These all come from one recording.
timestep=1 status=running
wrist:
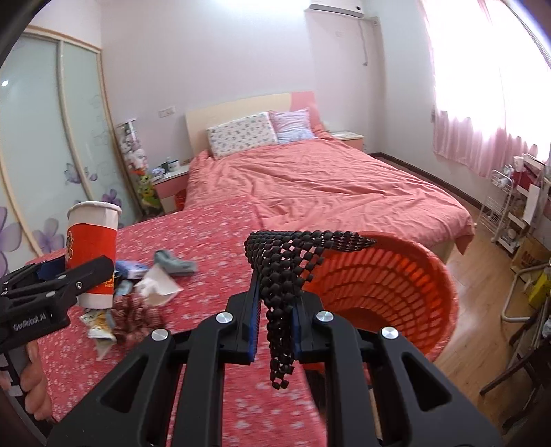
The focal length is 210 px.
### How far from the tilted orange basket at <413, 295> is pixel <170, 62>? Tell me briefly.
Roughly 2.60m in a straight line.

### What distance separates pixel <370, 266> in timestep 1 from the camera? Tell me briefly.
Close to 0.40m.

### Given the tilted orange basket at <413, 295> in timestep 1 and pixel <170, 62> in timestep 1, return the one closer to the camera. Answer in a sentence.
The tilted orange basket at <413, 295> in timestep 1 is in front.

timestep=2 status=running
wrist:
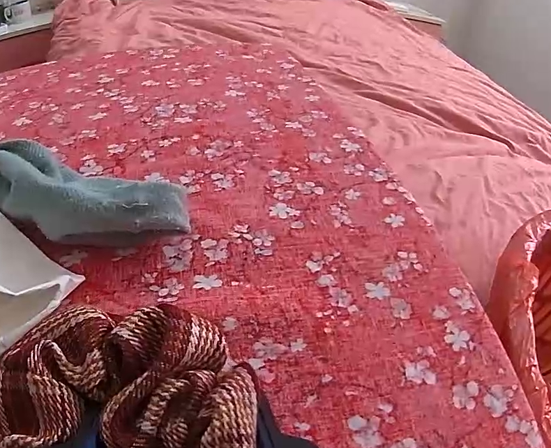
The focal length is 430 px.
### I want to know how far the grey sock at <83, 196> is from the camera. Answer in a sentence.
I'd say 0.15m.

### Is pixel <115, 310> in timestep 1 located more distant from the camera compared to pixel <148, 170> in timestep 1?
no

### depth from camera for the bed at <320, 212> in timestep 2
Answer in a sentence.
That's 0.20m.

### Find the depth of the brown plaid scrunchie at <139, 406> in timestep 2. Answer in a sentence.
It's about 0.09m away.

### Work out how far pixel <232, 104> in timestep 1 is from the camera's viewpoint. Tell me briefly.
Roughly 1.93m.

